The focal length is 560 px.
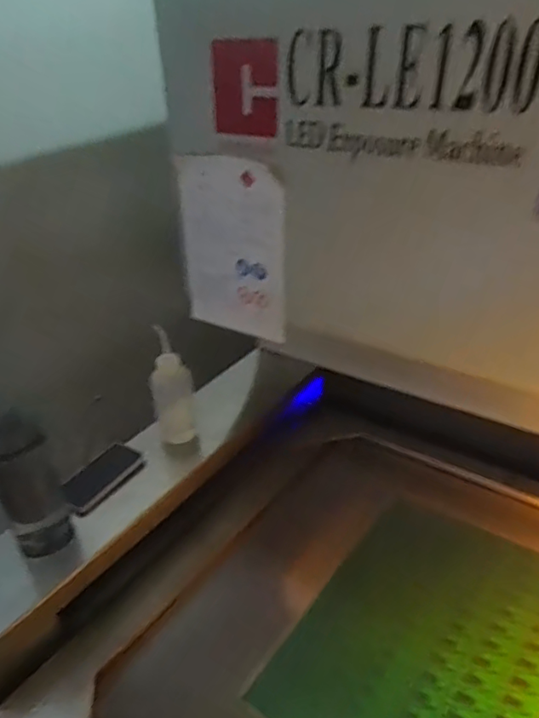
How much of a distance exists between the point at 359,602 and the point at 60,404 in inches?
34.11

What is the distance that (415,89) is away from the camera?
680 millimetres

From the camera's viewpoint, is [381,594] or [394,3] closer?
[394,3]

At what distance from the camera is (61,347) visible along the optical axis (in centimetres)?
128.1

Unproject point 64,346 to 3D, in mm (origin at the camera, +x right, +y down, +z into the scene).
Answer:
(-485, -28, 1287)

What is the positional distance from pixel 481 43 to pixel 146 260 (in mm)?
904

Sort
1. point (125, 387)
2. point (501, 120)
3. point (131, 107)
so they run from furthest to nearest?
1. point (125, 387)
2. point (131, 107)
3. point (501, 120)

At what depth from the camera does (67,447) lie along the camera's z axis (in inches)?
55.21

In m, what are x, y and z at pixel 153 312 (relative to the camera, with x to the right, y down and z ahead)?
(-0.310, -0.120, 1.478)

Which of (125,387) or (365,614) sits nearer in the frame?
(365,614)

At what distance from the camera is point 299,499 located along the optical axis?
100.2cm

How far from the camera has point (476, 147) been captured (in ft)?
2.184

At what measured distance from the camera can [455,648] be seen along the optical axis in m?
0.775

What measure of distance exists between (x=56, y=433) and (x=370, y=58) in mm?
1078

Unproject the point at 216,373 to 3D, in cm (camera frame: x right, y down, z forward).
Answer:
(-11.5, 3.4, 118.4)

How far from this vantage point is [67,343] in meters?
1.294

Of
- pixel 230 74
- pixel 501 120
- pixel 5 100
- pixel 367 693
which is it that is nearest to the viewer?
pixel 501 120

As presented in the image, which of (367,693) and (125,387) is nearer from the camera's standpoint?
(367,693)

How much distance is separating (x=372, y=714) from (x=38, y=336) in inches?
37.99

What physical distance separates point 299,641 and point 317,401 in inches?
21.33

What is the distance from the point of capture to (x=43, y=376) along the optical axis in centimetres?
127.2

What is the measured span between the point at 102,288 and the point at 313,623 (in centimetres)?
87.2

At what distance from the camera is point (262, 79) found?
30.55 inches
